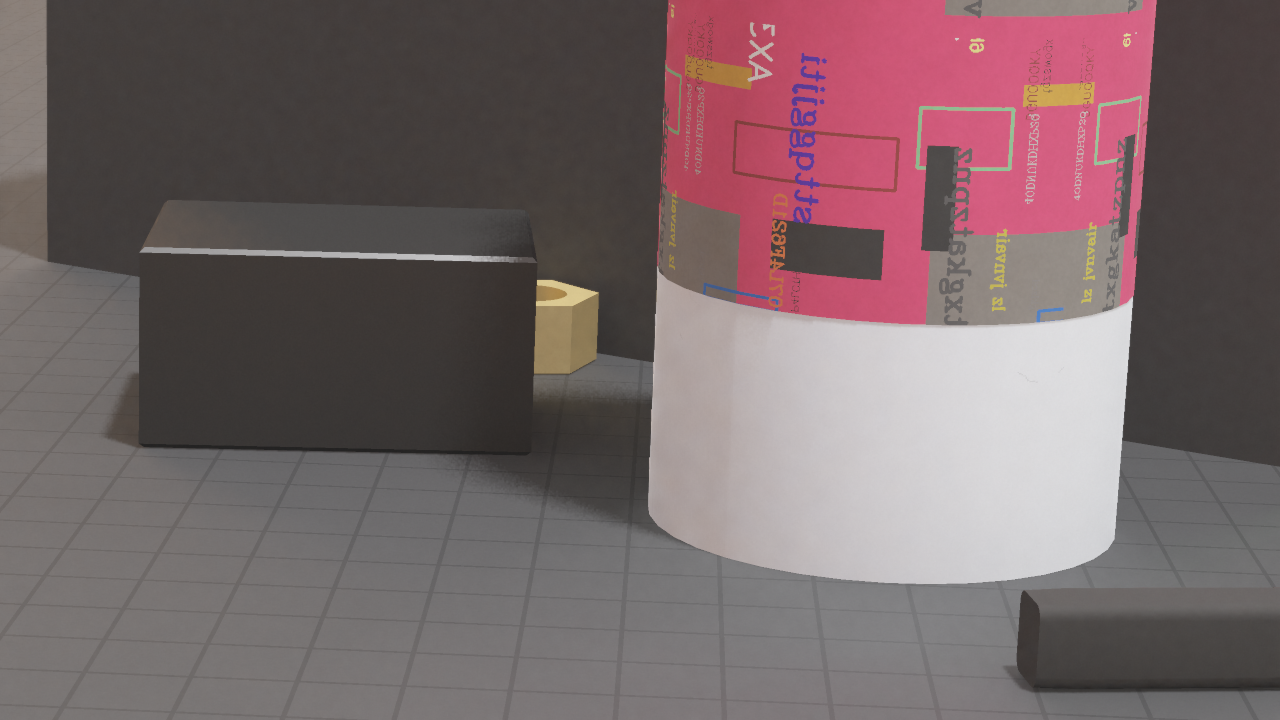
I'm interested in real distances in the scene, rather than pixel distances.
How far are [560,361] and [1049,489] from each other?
0.15 m

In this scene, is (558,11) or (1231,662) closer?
(1231,662)

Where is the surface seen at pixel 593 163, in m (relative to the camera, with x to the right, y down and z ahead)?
(-0.009, -0.039, 0.597)

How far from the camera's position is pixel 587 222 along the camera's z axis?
1.969 feet

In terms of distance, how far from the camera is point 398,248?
0.52 meters

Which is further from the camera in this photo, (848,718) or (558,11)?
(558,11)

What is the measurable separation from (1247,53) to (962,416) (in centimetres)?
11.3

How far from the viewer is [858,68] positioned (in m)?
0.44

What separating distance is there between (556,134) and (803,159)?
0.16 m

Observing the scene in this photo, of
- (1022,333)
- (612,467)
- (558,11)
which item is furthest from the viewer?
(558,11)

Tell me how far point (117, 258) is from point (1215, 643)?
0.32 meters

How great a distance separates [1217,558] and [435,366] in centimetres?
13.6

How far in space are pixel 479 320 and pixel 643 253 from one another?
0.280 feet

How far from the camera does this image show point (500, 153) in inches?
23.93

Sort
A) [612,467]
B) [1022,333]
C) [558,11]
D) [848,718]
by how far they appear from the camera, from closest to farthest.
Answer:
1. [848,718]
2. [1022,333]
3. [612,467]
4. [558,11]

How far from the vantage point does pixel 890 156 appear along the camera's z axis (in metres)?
0.44

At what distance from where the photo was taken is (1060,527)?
464 millimetres

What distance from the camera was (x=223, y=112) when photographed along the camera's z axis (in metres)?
0.64

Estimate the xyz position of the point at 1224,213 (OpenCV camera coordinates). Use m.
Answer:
(0.103, -0.026, 0.533)

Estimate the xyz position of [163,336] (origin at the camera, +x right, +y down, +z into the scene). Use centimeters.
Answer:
(-8.1, -0.4, 51.2)

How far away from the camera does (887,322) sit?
0.45 m

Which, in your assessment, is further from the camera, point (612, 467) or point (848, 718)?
point (612, 467)

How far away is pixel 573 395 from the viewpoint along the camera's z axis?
0.57 metres
